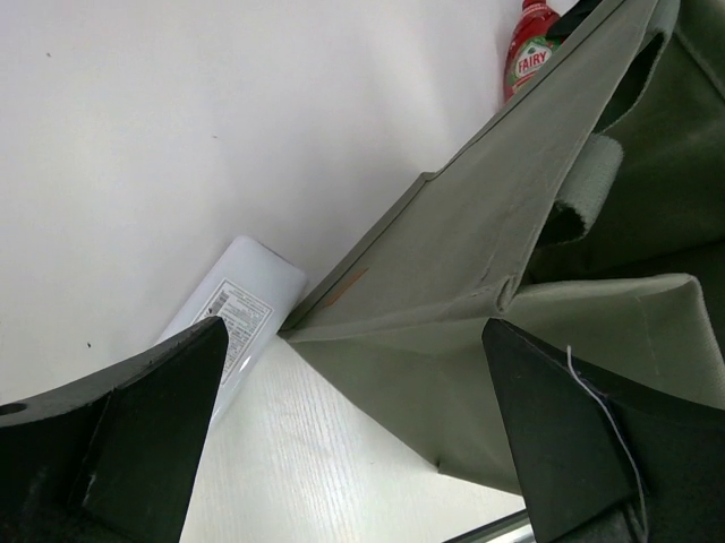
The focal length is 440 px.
Which is the closer of the two, the spot at <509, 393> or the spot at <93, 261>?
The spot at <509, 393>
From where this photo was taken, how far away is the spot at <109, 43>?
42.6 centimeters
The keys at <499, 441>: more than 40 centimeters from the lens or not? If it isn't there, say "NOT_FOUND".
NOT_FOUND
